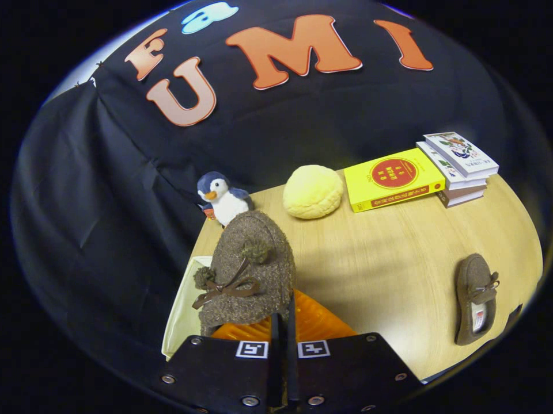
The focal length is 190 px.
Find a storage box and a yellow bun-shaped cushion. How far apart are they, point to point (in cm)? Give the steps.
Storage box: at (180, 313), depth ≈ 27.6 cm
Yellow bun-shaped cushion: at (312, 191), depth ≈ 46.7 cm
Offset across the image ≈ 39.4 cm
Depth offset = 46.7 − 27.6 = 19.1 cm
Total distance = √(offset across the image² + depth offset²) = √(39.4² + 19.1²) = 43.8 cm
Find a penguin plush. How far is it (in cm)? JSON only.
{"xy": [223, 197], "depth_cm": 57.1}
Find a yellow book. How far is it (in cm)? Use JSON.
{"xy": [393, 179], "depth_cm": 44.6}
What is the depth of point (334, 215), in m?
0.512
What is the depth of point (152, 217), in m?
0.846
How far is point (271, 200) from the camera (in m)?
0.676
